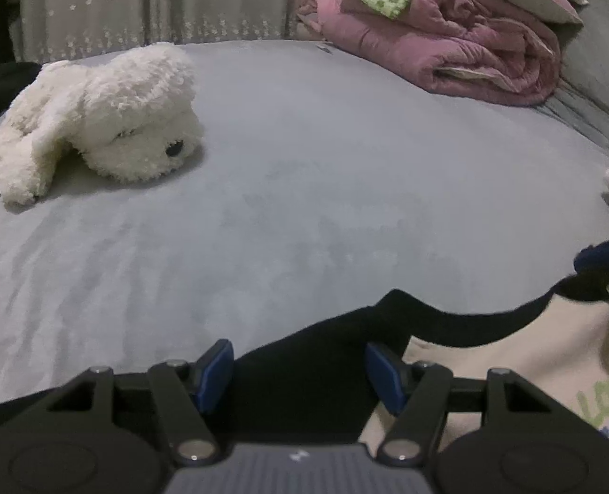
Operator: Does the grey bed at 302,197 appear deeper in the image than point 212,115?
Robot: no
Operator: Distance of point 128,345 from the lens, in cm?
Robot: The depth is 16 cm.
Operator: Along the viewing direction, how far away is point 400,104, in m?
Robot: Around 0.55 m.
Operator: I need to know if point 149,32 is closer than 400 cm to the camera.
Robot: yes
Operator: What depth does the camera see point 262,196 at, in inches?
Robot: Depth: 11 in.
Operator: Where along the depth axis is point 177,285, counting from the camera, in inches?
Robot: It's 8 in away.
